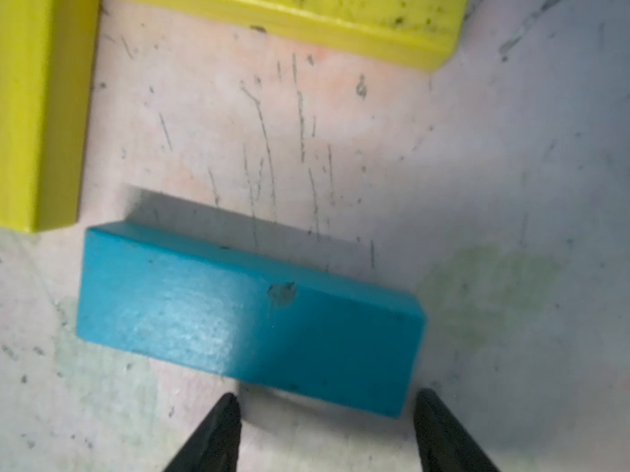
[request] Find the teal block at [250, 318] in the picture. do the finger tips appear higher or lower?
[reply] lower
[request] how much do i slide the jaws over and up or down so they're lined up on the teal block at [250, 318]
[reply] 0.018 m left / 0.034 m up
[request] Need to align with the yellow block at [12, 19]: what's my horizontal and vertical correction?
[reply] 0.072 m left / 0.097 m up
